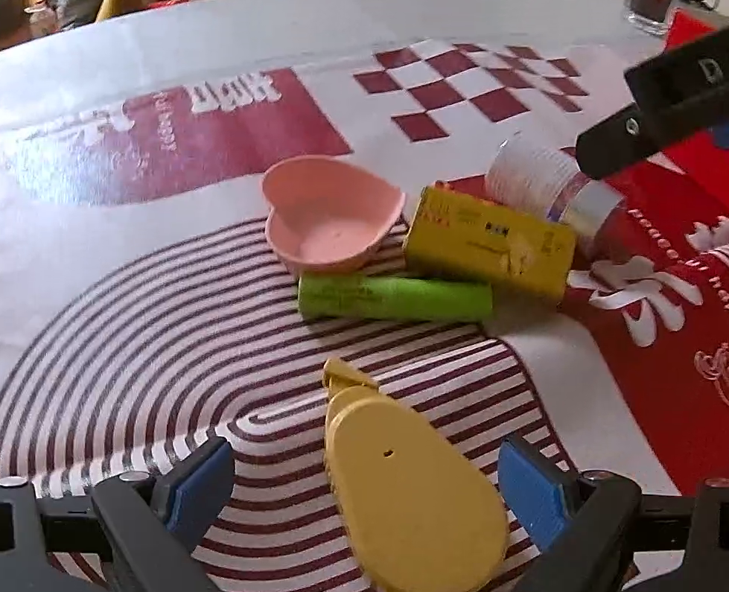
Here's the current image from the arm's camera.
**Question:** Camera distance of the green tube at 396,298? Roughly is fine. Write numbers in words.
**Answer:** Twenty-three centimetres.

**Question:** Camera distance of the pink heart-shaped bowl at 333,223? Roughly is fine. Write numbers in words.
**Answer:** Twenty-seven centimetres.

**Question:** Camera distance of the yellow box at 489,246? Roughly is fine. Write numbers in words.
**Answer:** Twenty-three centimetres.

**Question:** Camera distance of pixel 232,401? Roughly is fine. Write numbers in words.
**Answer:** Twenty centimetres.

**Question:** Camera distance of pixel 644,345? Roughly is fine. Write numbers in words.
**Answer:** Twenty-three centimetres.

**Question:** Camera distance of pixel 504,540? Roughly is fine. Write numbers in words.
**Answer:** Sixteen centimetres.

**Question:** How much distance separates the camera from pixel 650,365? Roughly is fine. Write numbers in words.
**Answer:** Twenty-two centimetres.

